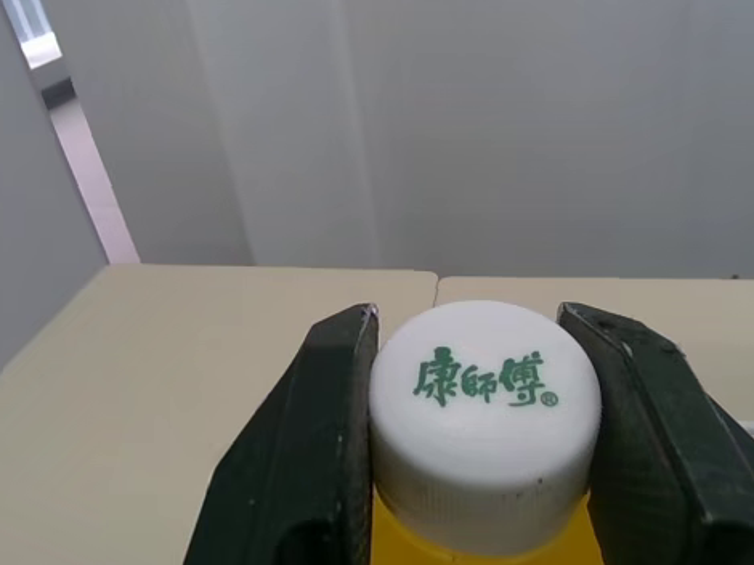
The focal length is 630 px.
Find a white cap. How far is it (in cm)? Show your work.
Pixel: (483, 403)
Opposite edges: (485, 302), (485, 554)
Span in the image = 554 − 302 = 252 px
True span ≈ 3.3 cm
Distance = focal length × true span / span in the image = 630 × 3.3 / 252 = 8.2 cm
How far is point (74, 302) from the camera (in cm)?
64.8
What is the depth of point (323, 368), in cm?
7.3
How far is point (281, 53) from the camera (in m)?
0.76
